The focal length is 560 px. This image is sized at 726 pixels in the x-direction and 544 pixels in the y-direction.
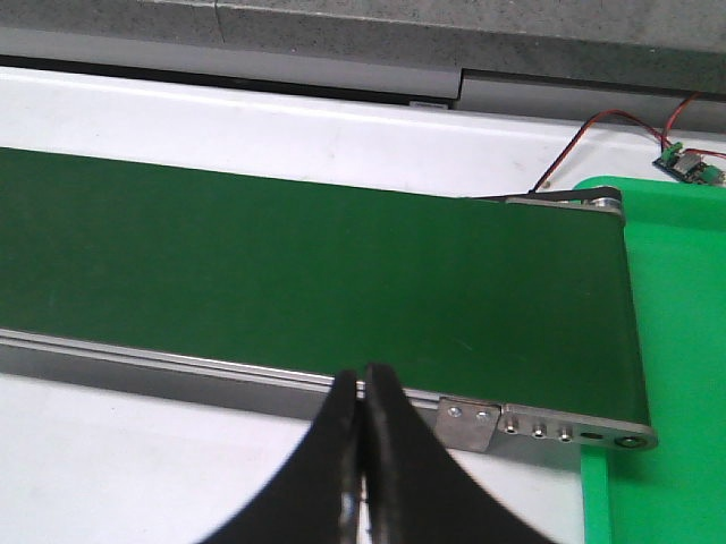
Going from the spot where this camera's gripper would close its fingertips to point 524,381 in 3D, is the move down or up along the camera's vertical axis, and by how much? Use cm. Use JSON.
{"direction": "down", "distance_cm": 3.5}

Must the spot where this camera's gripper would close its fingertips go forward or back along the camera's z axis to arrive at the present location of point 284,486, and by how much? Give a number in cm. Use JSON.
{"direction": "back", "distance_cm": 4.5}

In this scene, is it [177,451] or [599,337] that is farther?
[177,451]

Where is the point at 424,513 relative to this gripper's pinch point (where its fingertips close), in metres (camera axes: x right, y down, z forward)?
(0.005, -0.002, -0.051)

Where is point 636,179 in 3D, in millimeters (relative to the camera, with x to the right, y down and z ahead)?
(221, -63, 448)

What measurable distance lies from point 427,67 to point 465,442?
1.096ft

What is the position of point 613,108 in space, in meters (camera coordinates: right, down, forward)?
(0.237, -0.141, 0.526)

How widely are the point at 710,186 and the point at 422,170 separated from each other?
22.9 cm

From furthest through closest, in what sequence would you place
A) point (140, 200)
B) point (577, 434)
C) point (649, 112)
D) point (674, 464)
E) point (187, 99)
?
point (187, 99)
point (649, 112)
point (140, 200)
point (674, 464)
point (577, 434)

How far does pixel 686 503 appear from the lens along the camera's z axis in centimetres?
33.0

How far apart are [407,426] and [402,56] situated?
46.7cm

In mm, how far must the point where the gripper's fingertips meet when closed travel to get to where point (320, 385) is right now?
202

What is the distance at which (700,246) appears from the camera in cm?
44.5

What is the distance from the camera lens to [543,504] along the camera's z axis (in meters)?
0.333

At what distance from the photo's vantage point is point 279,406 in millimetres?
356

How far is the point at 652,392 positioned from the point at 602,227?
11.4 cm

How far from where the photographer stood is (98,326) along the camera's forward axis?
1.089 ft

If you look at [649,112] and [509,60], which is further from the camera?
[649,112]

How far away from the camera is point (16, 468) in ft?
1.147

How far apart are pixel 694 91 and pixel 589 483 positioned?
13.95 inches

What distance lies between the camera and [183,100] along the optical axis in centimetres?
56.9

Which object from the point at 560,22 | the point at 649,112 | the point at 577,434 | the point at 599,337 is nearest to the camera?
the point at 577,434

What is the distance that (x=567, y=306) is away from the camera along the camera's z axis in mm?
336

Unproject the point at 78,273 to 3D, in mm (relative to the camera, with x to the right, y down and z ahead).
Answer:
(-177, 9, 355)

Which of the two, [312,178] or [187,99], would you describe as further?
[187,99]

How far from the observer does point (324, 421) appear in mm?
89

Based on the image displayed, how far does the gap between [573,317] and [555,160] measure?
0.201 meters
